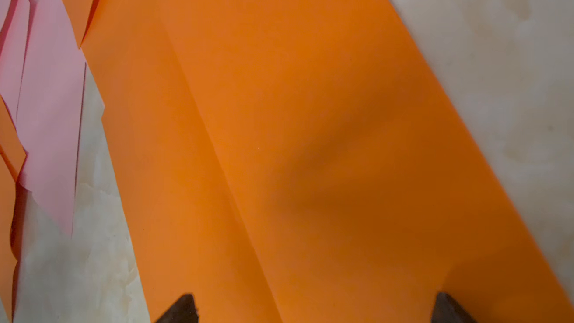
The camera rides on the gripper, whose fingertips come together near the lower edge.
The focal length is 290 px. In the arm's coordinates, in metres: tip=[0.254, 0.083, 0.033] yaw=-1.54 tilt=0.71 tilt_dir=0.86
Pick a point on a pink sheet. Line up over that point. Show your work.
Pink sheet: pixel (10, 54)
Spot straight below the gripper: (346, 289)
Error right in the picture ≈ -0.408 m
Error up in the picture ≈ 0.145 m
Picture right, in the arm's axes = (cos(yaw), sin(yaw)) = (cos(-1.54), sin(-1.54)) = (0.031, -1.000)
Picture up, in the arm's axes = (-sin(yaw), cos(yaw)) = (1.000, 0.031)
Move = error right * picture right + error up * picture up = -0.408 * (0.031, -1.000) + 0.145 * (1.000, 0.031) = (0.132, 0.412) m
Target = tip + move = (0.254, 0.083) + (0.132, 0.412) = (0.386, 0.495) m
Length of the move = sqrt(0.132^2 + 0.412^2) = 0.433 m
Lined up before the move (within 0.02 m)? 0.433 >= 0.02, so no
